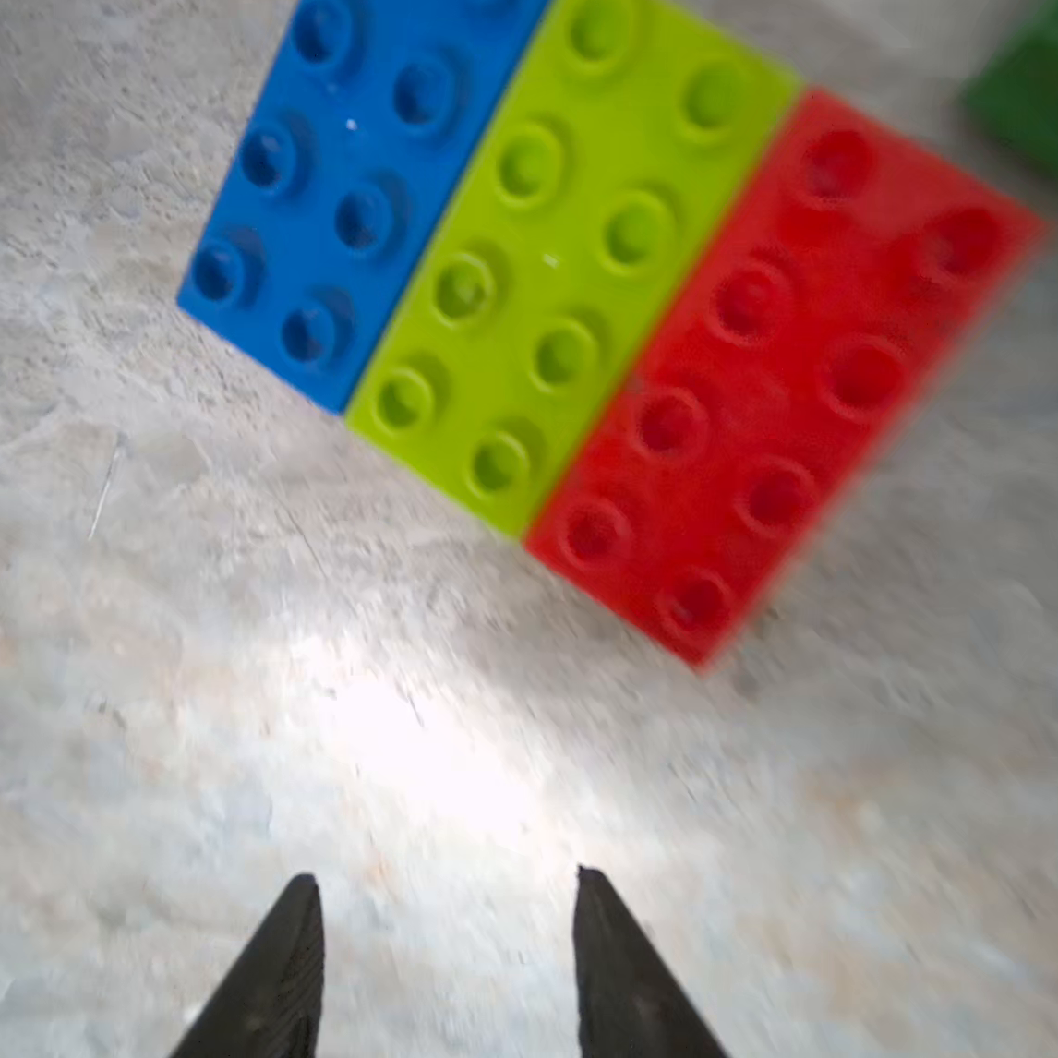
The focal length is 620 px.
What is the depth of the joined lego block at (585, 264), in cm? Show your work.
Actual size: about 3.3 cm
Edge pixels: (459, 190), (663, 310)
Apparent size = sqrt((663 - 459)^2 + (310 - 190)^2) = 237 px
Depth = focal length * actual size / apparent size = 620 * 3.3 / 237 = 8.6 cm
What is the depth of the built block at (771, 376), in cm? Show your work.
Actual size: about 3.2 cm
Edge pixels: (672, 307), (873, 448)
Apparent size = sqrt((873 - 672)^2 + (448 - 307)^2) = 246 px
Depth = focal length * actual size / apparent size = 620 * 3.2 / 246 = 8.1 cm
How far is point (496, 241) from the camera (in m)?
0.090
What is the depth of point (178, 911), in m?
0.169
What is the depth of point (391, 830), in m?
0.149
